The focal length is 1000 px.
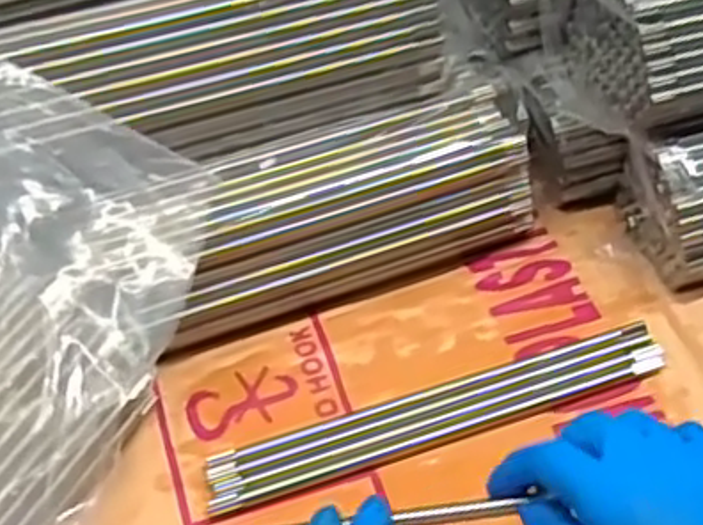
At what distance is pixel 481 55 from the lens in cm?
57.8

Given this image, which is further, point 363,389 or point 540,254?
point 540,254

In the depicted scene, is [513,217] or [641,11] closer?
[641,11]

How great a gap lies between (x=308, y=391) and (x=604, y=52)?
23.1 cm

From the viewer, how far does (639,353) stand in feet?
1.668

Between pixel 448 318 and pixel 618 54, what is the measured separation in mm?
160

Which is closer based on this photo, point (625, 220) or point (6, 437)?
point (6, 437)

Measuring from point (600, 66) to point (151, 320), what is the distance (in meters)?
0.265

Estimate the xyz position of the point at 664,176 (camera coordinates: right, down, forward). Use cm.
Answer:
(16.2, -4.4, 51.3)

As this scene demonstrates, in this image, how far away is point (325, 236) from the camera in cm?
51.6

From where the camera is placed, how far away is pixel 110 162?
1.504 ft

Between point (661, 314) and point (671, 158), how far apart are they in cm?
8.4

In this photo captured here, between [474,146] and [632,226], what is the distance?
110 mm

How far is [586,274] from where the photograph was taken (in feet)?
1.823

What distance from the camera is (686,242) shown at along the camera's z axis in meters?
0.521

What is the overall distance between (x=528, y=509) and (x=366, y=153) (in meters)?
0.216

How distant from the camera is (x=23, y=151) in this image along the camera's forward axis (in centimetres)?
42.2

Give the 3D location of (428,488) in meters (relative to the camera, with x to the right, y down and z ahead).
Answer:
(0.037, 0.108, 0.469)

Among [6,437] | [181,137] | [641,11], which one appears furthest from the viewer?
[181,137]

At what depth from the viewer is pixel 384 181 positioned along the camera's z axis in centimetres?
52.5

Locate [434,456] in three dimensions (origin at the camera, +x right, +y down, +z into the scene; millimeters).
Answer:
(40, 93, 475)

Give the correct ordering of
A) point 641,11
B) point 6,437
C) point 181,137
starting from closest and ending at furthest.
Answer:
point 6,437 < point 641,11 < point 181,137

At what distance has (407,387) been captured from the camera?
51.0 cm
